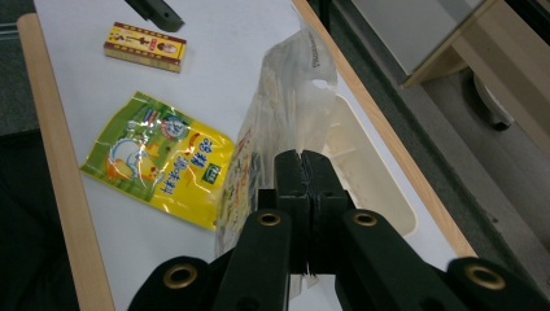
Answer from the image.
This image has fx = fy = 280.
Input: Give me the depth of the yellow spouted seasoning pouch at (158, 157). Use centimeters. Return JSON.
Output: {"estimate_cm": 40.1}
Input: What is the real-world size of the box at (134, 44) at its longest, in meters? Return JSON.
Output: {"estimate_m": 0.119}
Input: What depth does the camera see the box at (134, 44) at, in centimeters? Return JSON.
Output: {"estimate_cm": 46.3}
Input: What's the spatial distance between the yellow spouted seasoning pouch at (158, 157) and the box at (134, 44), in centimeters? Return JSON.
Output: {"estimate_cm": 20.7}
